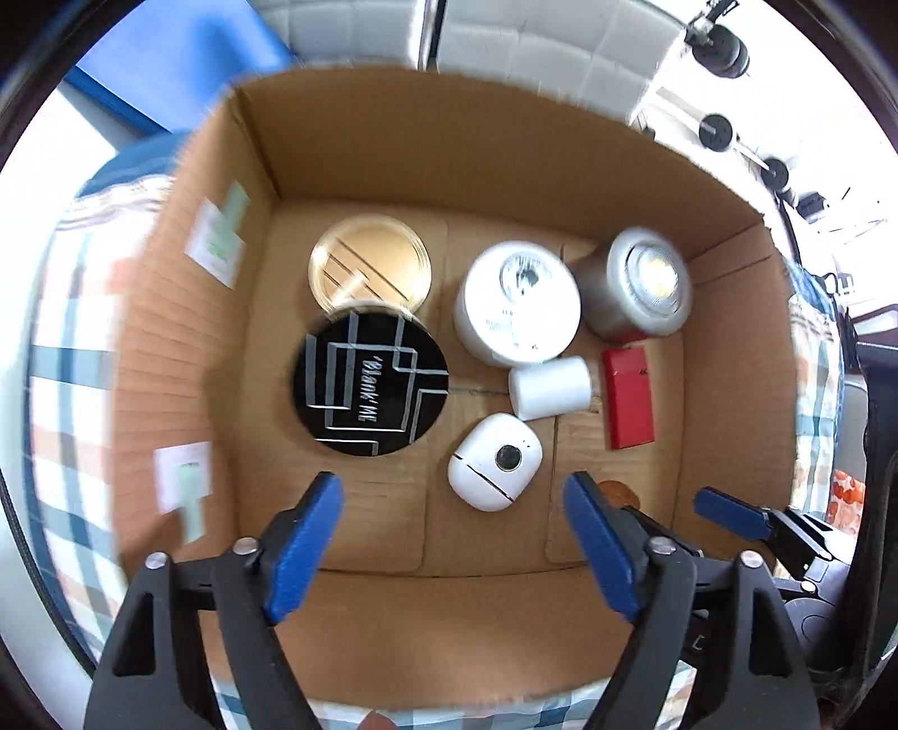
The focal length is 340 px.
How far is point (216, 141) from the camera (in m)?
0.100
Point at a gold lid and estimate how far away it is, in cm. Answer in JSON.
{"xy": [371, 267], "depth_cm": 16.8}
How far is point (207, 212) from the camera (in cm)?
11.5
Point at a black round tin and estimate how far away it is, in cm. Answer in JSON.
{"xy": [371, 382], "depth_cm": 15.1}
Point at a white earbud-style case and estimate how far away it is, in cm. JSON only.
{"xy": [495, 462], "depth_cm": 18.3}
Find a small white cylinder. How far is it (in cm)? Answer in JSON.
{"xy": [550, 388], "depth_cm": 18.6}
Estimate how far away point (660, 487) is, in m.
0.220
